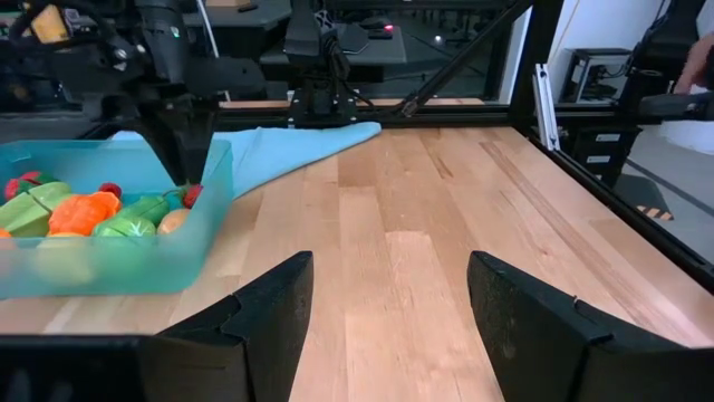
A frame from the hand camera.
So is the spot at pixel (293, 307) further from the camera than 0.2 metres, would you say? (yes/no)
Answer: no
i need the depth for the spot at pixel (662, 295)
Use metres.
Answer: 0.315 metres
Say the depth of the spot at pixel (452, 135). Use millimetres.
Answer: 623 millimetres
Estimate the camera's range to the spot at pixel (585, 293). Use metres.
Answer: 0.316 metres
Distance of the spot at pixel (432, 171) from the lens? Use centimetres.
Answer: 50.7 centimetres
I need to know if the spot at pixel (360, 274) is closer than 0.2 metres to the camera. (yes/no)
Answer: no
